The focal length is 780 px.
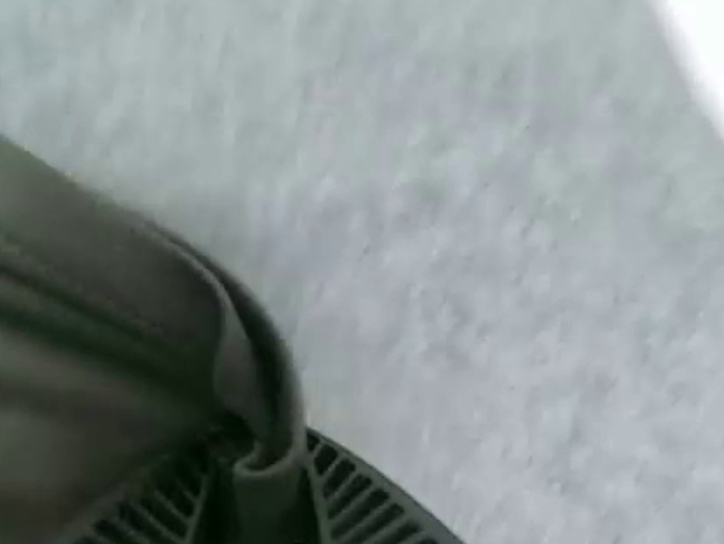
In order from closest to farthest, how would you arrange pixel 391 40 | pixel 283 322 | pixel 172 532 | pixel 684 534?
1. pixel 172 532
2. pixel 283 322
3. pixel 684 534
4. pixel 391 40

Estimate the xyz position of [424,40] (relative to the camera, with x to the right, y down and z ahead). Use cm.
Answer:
(2.8, -10.4, 36.1)

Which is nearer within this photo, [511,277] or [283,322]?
[283,322]

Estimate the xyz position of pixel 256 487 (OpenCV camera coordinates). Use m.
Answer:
(-0.016, 0.033, 0.116)

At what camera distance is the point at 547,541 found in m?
0.282

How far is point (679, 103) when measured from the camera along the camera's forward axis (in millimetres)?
428

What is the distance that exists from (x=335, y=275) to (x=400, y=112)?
8.8 centimetres

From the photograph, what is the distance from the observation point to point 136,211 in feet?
0.861

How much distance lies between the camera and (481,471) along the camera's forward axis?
28.2 centimetres

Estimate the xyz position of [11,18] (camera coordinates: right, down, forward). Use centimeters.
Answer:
(-12.1, -8.7, 27.1)

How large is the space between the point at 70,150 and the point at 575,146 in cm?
23.0

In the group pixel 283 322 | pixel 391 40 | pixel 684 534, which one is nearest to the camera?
pixel 283 322

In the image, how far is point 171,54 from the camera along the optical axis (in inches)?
11.61

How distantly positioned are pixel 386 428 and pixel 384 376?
0.019 m

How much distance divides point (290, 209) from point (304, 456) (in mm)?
177

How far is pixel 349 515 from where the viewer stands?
0.351 ft

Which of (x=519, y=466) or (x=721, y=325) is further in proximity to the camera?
(x=721, y=325)

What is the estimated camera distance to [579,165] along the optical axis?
1.224ft

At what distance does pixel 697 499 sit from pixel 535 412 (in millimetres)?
81

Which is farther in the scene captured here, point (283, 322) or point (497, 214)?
point (497, 214)

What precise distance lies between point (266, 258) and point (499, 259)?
103mm

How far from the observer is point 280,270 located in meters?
0.278

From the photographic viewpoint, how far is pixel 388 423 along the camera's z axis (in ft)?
0.895
